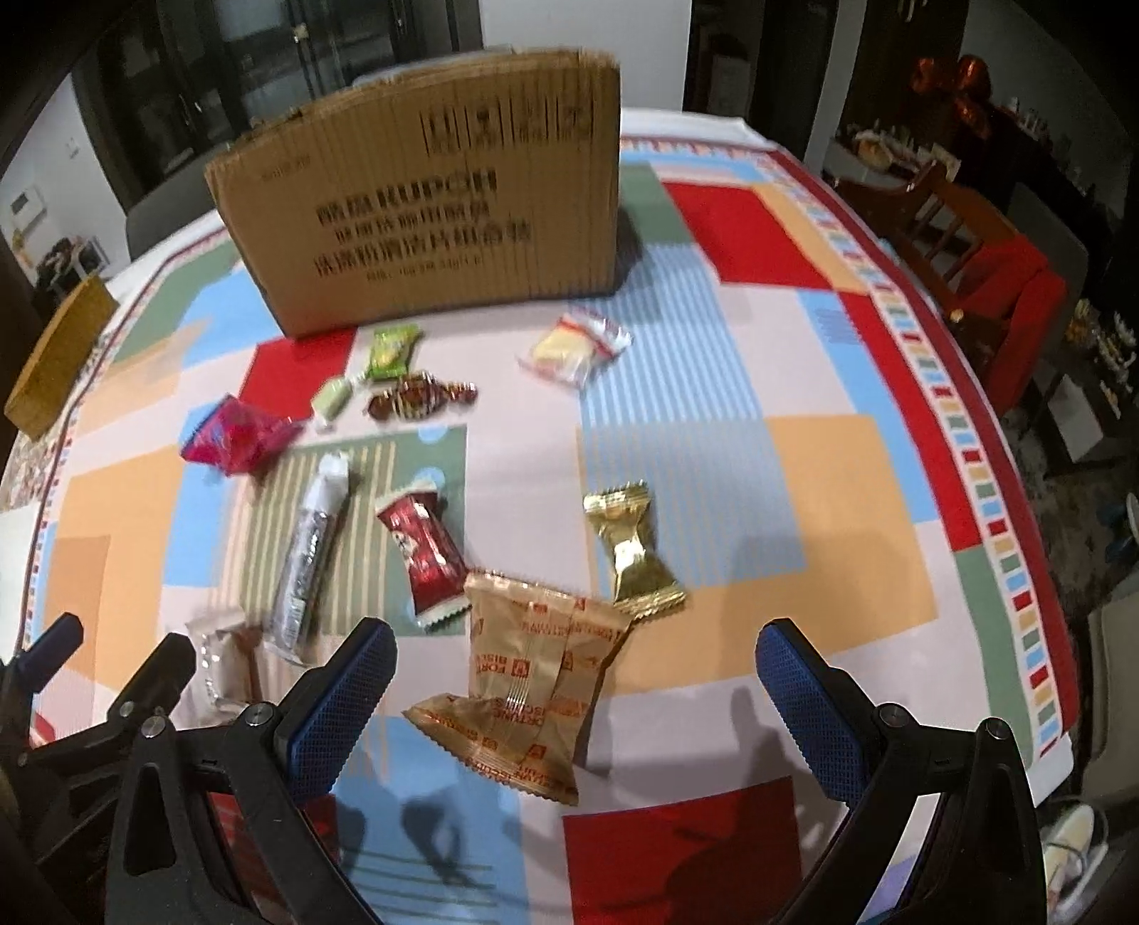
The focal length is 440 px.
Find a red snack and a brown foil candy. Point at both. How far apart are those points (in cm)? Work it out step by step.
Red snack: pixel (409, 511), depth ≈ 18.3 cm
Brown foil candy: pixel (646, 589), depth ≈ 17.7 cm
Offset across the image ≈ 10.7 cm
Depth offset = 18.3 − 17.7 = 0.6 cm
Total distance = √(offset across the image² + depth offset²) = √(10.7² + 0.6²) = 10.7 cm
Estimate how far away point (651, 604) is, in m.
0.174
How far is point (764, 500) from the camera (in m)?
0.201
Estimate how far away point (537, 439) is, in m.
0.218
